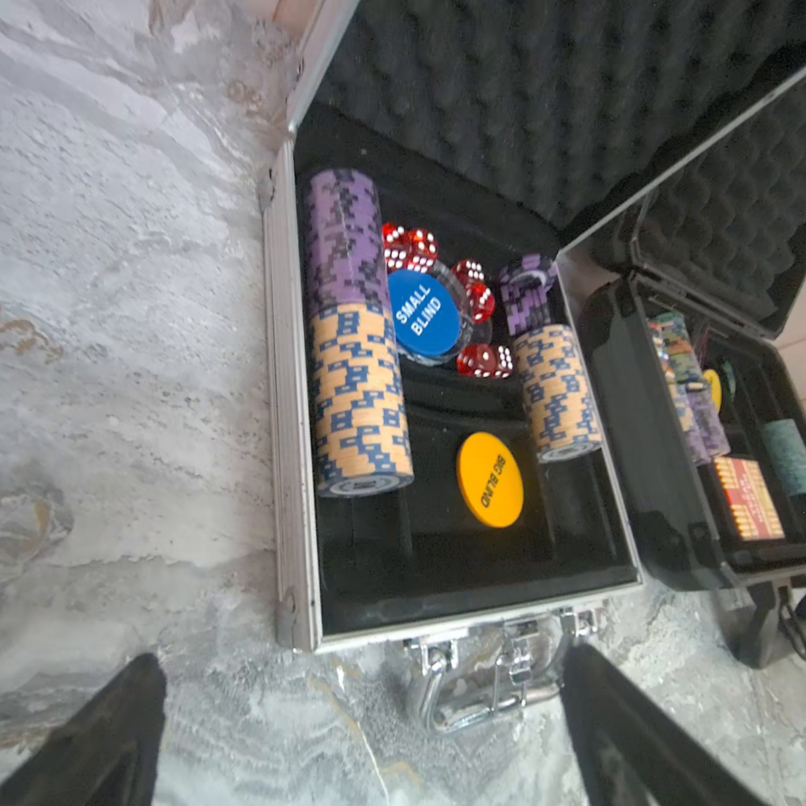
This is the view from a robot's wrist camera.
In the wrist camera frame, the gripper points at the blue disc by going up.
For the fingers to line up with the blue disc, the hand should shift 32 mm to the right.
The gripper's remaining advance to be level with the blue disc is 165 mm.
